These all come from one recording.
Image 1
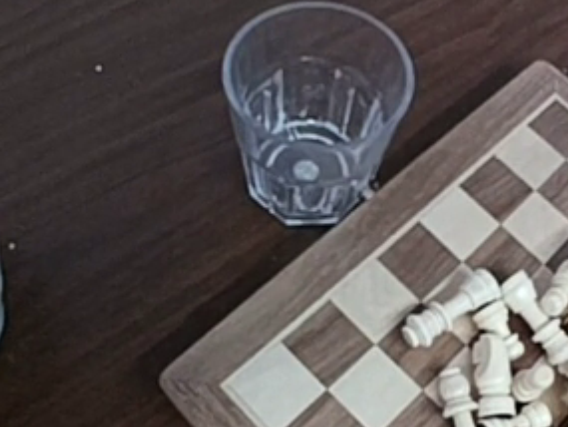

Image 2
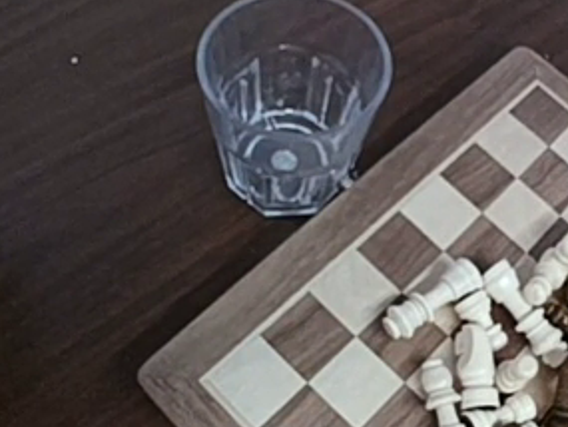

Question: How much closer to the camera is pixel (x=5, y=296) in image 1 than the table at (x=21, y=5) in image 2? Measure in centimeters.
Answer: 8.1

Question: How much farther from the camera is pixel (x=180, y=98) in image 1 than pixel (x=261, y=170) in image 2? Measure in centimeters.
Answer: 8.9

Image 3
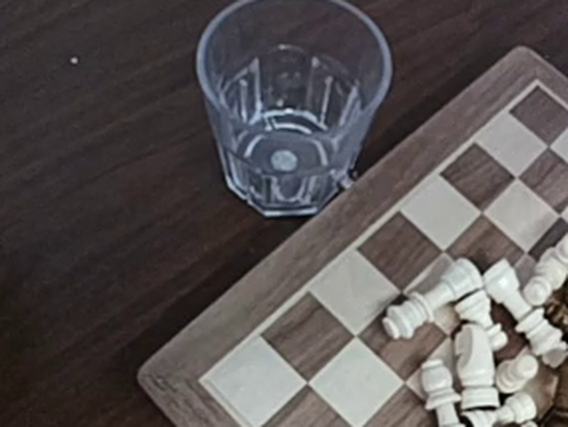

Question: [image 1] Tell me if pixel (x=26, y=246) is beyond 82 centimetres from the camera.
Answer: no

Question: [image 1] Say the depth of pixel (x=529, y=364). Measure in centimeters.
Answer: 29.3

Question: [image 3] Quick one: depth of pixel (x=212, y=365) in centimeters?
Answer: 28.7

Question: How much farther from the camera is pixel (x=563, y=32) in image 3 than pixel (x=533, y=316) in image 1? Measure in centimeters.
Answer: 12.8

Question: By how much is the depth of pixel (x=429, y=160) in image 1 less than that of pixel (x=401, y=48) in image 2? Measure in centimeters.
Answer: 5.9

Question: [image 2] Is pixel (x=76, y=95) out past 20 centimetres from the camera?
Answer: yes

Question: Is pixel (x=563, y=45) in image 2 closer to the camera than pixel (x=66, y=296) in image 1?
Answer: no

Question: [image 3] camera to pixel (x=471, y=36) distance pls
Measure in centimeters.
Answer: 41.1

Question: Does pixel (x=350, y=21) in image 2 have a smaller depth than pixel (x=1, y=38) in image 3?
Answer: yes

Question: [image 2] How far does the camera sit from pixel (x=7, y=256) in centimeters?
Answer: 33.3

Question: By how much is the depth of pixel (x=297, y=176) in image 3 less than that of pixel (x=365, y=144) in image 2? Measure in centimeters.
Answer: 6.8

